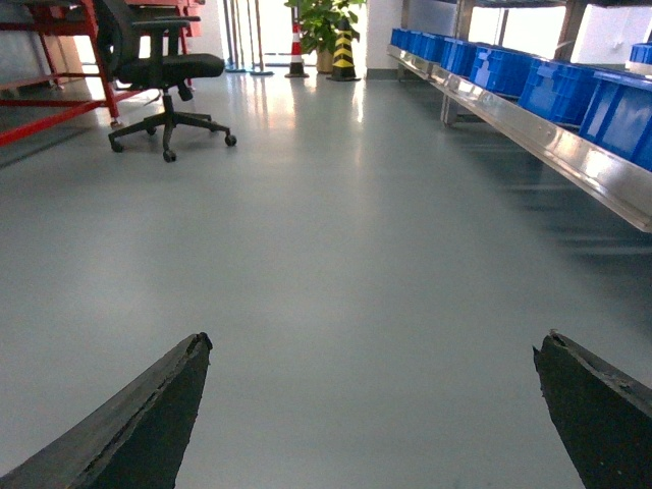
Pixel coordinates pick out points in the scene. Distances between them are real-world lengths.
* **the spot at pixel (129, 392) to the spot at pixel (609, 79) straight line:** 46.9 inches
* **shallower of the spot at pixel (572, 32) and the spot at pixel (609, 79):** The spot at pixel (609, 79)
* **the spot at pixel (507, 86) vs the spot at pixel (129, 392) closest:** The spot at pixel (129, 392)
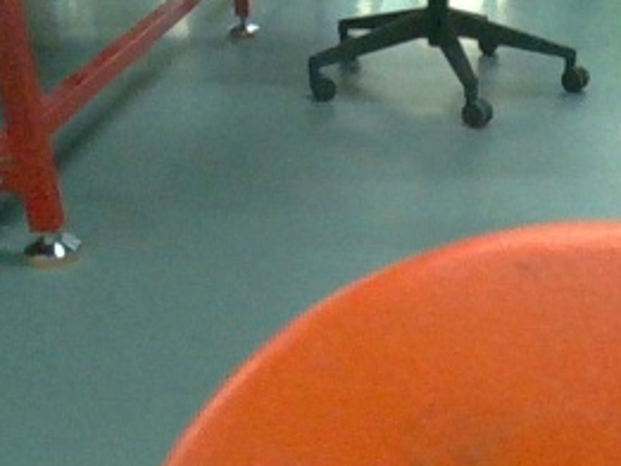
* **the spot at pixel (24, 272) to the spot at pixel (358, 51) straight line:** 39.5 inches
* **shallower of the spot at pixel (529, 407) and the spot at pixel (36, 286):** The spot at pixel (529, 407)
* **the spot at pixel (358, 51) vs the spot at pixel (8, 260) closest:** The spot at pixel (8, 260)
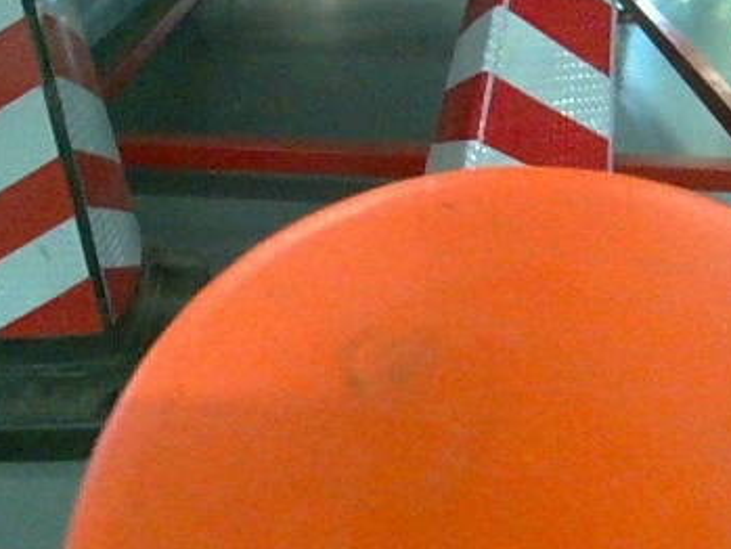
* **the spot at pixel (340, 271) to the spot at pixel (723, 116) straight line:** 60.1 inches
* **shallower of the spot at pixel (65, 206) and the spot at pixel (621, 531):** The spot at pixel (621, 531)
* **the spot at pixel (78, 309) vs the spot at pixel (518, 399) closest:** The spot at pixel (518, 399)
